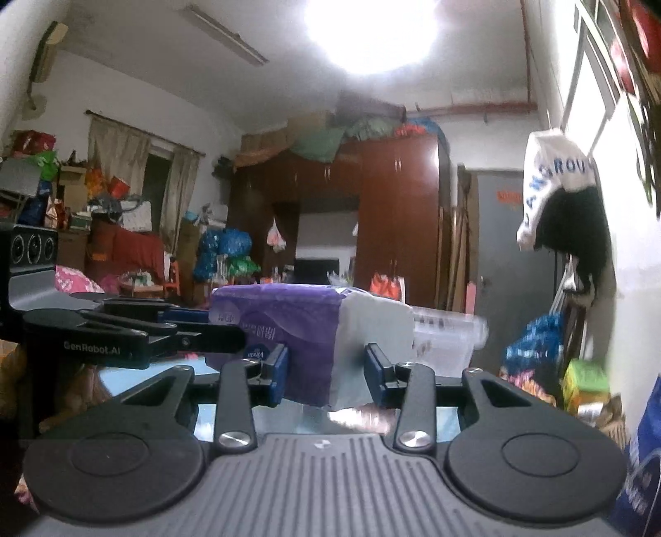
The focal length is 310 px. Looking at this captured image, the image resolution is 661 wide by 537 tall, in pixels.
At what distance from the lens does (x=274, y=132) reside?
357.2 centimetres

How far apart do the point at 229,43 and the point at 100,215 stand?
7.169ft

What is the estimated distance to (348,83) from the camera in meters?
3.031

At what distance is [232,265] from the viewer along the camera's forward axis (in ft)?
10.724

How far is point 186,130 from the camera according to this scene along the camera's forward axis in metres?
3.573

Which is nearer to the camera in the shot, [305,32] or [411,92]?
[305,32]

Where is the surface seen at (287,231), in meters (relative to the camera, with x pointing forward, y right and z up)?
(3.674, -0.490, 0.554)

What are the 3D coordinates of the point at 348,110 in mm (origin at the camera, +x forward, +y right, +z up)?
(3049, 221, 1842)

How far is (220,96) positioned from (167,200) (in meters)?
1.563

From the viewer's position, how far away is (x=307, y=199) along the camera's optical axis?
10.566 feet

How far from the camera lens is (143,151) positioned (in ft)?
10.232

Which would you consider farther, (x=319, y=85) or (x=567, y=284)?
(x=319, y=85)

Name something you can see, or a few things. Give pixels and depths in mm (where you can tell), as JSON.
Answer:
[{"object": "purple-and-white tissue pack", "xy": [310, 331], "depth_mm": 133}, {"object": "clear plastic bin", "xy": [446, 335]}]

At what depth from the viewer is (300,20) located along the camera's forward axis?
2133mm

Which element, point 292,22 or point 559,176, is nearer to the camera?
point 559,176

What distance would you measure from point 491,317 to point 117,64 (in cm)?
505.4

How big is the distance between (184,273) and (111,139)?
6.417 feet

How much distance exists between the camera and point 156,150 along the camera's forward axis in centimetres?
329.0
